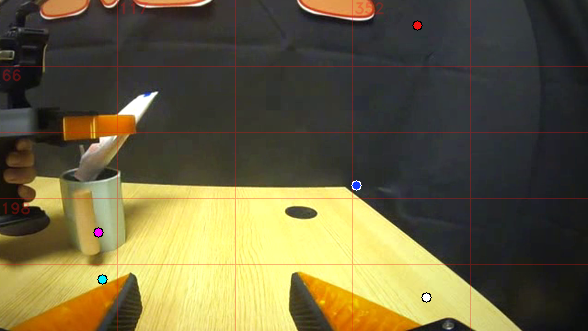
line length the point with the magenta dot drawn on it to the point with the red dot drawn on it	68.9cm
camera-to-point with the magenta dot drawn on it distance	26.9cm
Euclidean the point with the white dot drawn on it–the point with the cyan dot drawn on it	33.6cm
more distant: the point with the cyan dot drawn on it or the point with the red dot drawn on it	The point with the red dot drawn on it
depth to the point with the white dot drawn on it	26.1cm
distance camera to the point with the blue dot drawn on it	63.6cm
